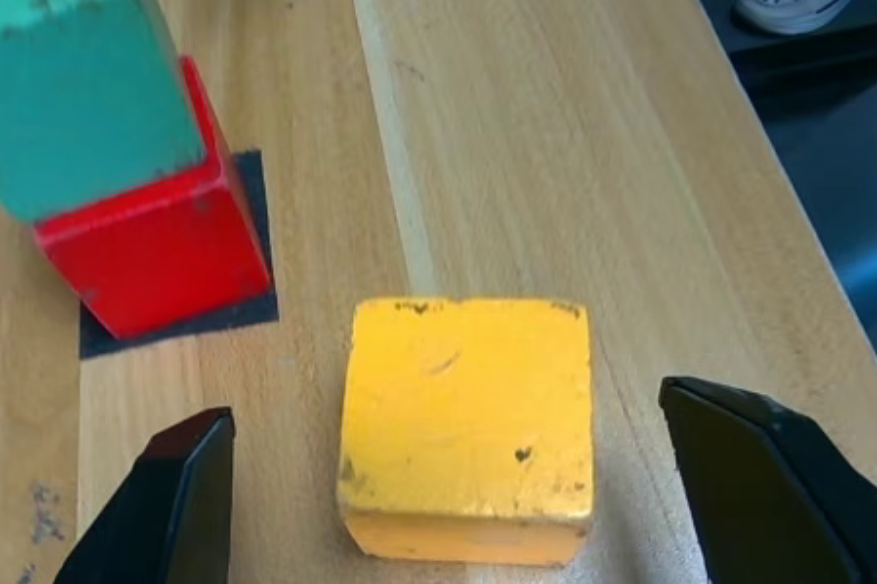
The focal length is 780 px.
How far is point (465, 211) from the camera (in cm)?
19.6
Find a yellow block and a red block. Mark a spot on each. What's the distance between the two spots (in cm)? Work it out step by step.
Yellow block: pixel (465, 461), depth ≈ 13.0 cm
Red block: pixel (167, 252), depth ≈ 16.4 cm
Offset across the image ≈ 7.1 cm
Depth offset = 16.4 − 13.0 = 3.4 cm
Straight-line distance = √(offset across the image² + depth offset²) = √(7.1² + 3.4²) = 7.9 cm
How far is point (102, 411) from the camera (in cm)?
18.4
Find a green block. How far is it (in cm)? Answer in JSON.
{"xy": [28, 34], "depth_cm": 11.6}
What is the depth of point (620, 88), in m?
0.206
